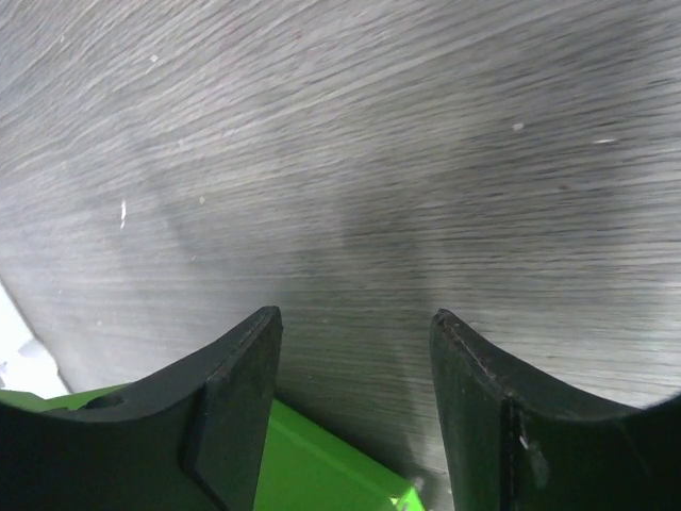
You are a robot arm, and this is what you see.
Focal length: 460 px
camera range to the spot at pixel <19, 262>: 0.443 meters
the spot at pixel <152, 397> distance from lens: 0.076 meters
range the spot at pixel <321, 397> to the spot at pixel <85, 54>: 0.205 meters
